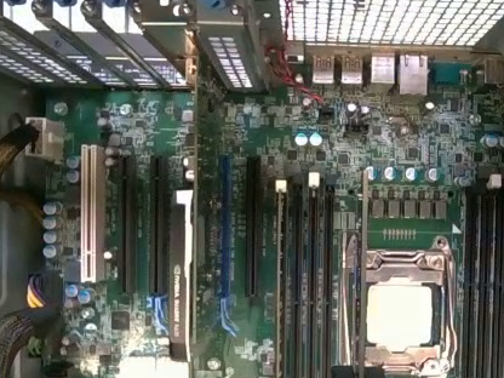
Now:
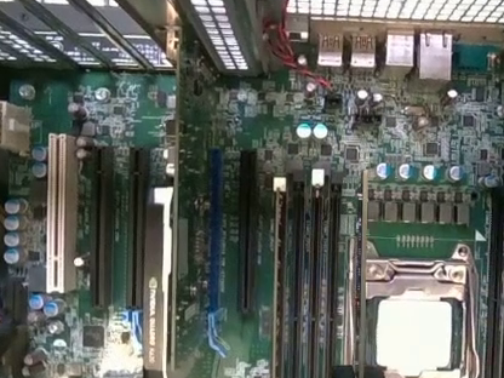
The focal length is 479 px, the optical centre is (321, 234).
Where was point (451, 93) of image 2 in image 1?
[428, 105]
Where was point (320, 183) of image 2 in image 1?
[316, 184]
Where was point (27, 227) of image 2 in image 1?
[62, 226]
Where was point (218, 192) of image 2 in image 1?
[227, 193]
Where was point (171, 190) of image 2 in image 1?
[191, 192]
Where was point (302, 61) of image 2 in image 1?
[299, 79]
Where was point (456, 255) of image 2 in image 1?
[435, 245]
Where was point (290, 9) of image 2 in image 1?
[288, 39]
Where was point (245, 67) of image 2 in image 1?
[250, 85]
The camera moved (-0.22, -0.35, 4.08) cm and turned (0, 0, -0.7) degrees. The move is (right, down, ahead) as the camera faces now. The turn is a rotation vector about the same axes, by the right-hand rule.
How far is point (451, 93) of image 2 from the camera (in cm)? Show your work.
In image 1: (428, 105)
Lens distortion: small
With the camera's turn undone = (428, 105) rotated by (0, 0, 0.7) degrees = (430, 106)
Disparity in x = 430 - 451 = -21 px
Pixels from centre = 430 - 321 = 109 px
Depth = (focal length * move right - pixels from centre * move ahead) / disparity = (479 * (-0.22) - 109 * 4.08) / (-21) = (-105.38 - 444.72) / (-21) = -550.1 / (-21) = 26.2 cm
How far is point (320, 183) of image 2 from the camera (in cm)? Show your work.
In image 1: (316, 184)
Lens distortion: small
With the camera's turn undone = (316, 184) rotated by (0, 0, 0.7) degrees = (317, 184)
Disparity in x = 317 - 320 = -3 px, too small to triangulate
Estimated depth: about 25.4 cm
